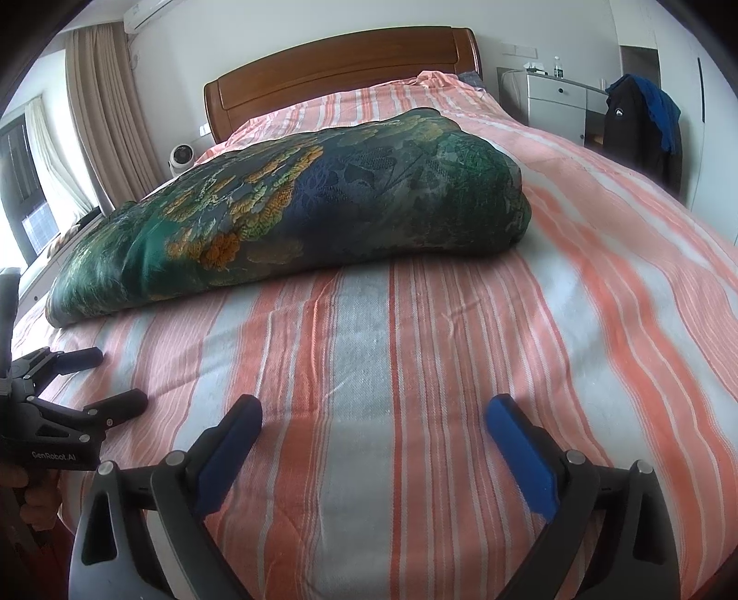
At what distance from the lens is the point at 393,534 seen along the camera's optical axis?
7.4 cm

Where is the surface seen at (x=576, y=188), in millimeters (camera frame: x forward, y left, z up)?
(223, -217, 139)

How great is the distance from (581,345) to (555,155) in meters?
0.359

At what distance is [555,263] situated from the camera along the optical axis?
14.0cm

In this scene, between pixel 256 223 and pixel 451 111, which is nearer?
pixel 256 223

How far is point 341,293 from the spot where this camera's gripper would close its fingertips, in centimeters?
5.8

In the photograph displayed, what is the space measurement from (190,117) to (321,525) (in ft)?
8.719

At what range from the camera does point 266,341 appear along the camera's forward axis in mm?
138

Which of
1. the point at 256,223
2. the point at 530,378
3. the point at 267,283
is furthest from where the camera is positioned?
the point at 267,283

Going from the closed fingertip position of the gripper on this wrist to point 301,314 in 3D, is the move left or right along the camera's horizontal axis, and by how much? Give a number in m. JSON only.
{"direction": "left", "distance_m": 0.038}

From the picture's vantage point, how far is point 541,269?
0.139 meters

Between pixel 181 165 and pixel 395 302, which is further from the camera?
pixel 181 165

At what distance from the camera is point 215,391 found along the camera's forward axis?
0.121 m

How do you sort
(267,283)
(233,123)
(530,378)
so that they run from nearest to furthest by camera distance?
(530,378)
(267,283)
(233,123)

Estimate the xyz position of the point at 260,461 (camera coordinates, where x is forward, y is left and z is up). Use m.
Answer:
(0.097, 0.044, -0.056)

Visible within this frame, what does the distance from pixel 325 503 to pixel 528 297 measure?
131mm

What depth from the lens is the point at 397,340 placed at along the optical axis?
128 mm

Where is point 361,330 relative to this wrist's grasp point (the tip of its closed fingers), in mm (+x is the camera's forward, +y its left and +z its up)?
(5, 6, 31)

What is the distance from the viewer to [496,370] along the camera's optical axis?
0.364 feet

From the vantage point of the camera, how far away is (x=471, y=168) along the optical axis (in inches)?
4.77

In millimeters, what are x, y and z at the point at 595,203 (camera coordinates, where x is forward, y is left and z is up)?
(197, -217, 112)

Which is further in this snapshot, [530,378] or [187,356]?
[187,356]

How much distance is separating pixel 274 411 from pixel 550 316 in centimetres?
13.4

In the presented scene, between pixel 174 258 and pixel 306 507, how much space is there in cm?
15.8

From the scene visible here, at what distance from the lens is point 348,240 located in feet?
0.473

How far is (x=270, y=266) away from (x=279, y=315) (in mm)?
30

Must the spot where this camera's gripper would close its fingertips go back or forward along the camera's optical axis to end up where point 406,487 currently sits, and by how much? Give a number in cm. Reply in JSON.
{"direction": "back", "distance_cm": 4.4}
